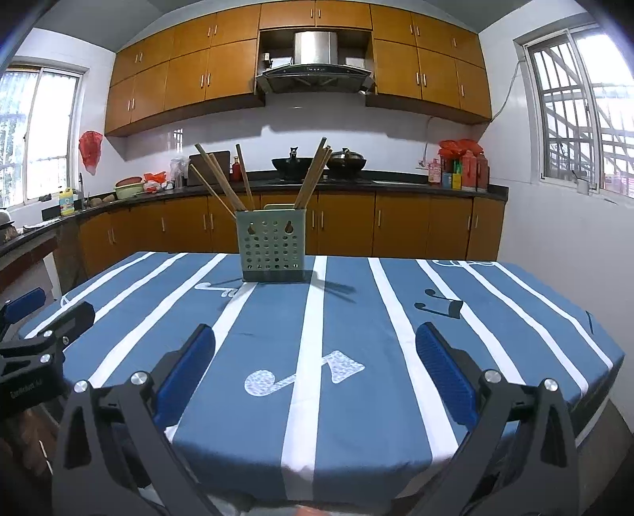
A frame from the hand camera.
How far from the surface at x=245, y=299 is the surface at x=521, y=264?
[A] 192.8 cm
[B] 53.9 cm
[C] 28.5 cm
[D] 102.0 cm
A
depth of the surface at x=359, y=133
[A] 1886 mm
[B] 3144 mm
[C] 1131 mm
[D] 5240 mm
A
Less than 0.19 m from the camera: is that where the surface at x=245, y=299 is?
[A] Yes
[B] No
B
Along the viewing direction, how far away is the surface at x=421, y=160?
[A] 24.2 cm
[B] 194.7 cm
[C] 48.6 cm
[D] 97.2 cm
B
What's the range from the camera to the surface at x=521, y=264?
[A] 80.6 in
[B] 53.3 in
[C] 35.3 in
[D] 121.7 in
B
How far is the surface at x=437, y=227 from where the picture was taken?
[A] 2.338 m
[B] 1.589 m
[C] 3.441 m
B
